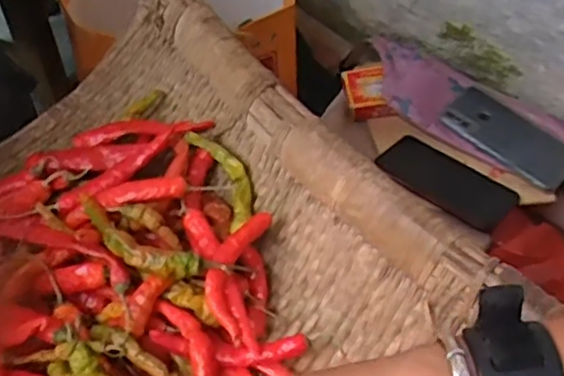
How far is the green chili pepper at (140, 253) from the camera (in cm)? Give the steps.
Edges: (84, 212), (199, 274)
True size ≈ 8.4 cm
Size in the image = √((199 - 84)² + (274 - 212)²) = 131 px
Focal length ≈ 690 px
Distance = focal length × true size / size in the image = 690 × 8.4 / 131 = 44.2 cm
